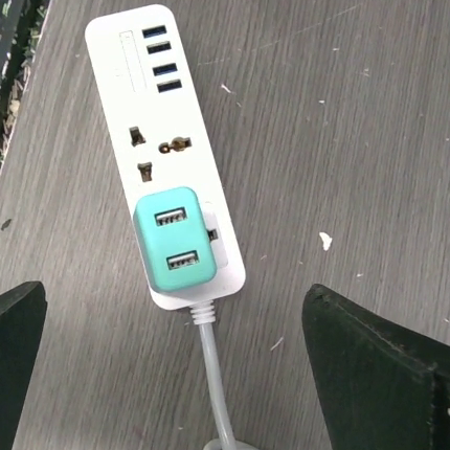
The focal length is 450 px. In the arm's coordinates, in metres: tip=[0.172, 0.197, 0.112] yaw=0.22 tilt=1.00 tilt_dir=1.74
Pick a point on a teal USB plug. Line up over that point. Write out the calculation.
Teal USB plug: at (170, 225)
Where the gripper would land: (165, 294)
Offset right in the picture ≈ 0.002 m
Offset up in the picture ≈ 0.026 m
Picture right, in the arm's axes = (cos(yaw), sin(yaw)) = (cos(0.22), sin(0.22)) = (0.976, 0.218)
Picture up, in the arm's axes = (-sin(yaw), cos(yaw)) = (-0.218, 0.976)
Move = offset right × picture right + offset up × picture up = 0.002 × (0.976, 0.218) + 0.026 × (-0.218, 0.976) = (-0.004, 0.026) m
New position = tip + move = (0.172, 0.197) + (-0.004, 0.026) = (0.168, 0.223) m
Length of the move = √((-0.004)² + 0.026²) = 0.026 m
Already lined up (within 0.02 m)? 0.026 ≥ 0.02, so no
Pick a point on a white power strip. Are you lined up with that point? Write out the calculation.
White power strip: at (133, 40)
Where the gripper would land: (165, 294)
Offset right in the picture ≈ -0.014 m
Offset up in the picture ≈ 0.132 m
Picture right, in the arm's axes = (cos(yaw), sin(yaw)) = (cos(0.22), sin(0.22)) = (0.976, 0.218)
Picture up, in the arm's axes = (-sin(yaw), cos(yaw)) = (-0.218, 0.976)
Move = offset right × picture right + offset up × picture up = -0.014 × (0.976, 0.218) + 0.132 × (-0.218, 0.976) = (-0.042, 0.126) m
New position = tip + move = (0.172, 0.197) + (-0.042, 0.126) = (0.130, 0.323) m
Length of the move = √((-0.042)² + 0.126²) = 0.133 m
Lined up (within 0.02 m)? 0.133 ≥ 0.02, so no
